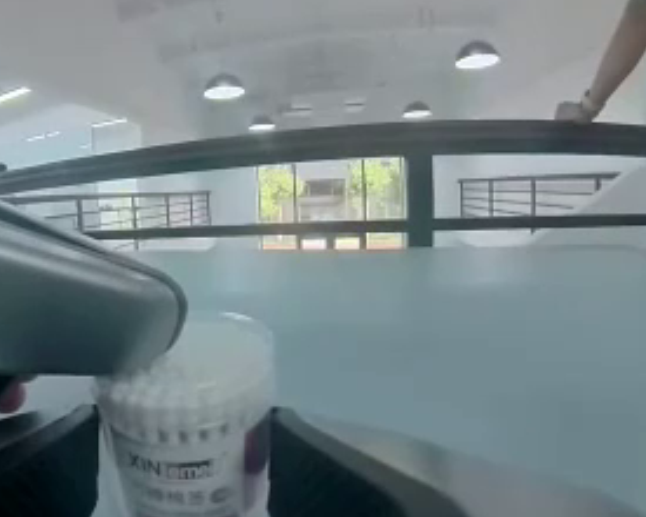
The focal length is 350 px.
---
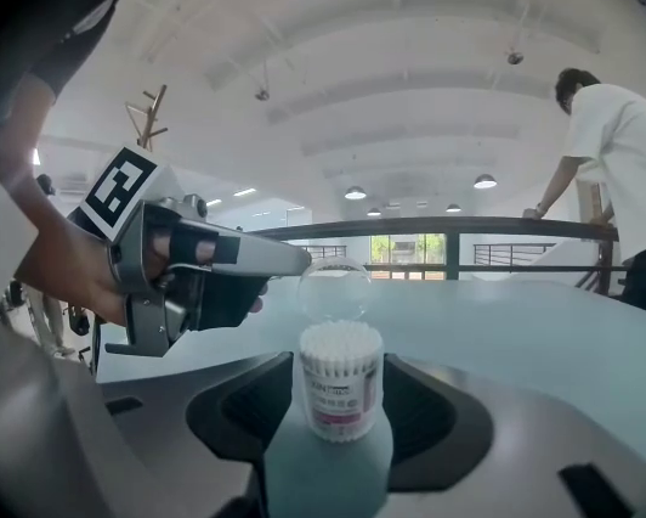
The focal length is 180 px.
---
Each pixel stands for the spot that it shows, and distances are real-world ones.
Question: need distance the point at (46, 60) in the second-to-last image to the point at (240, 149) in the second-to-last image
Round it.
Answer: Just about 4.0 meters.

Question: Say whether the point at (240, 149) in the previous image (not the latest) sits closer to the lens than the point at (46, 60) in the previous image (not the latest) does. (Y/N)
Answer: Y

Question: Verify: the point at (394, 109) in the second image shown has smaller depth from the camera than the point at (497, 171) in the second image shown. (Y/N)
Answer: Y

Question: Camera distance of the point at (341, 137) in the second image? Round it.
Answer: The camera is 3.9 meters from the point at (341, 137) in the second image.

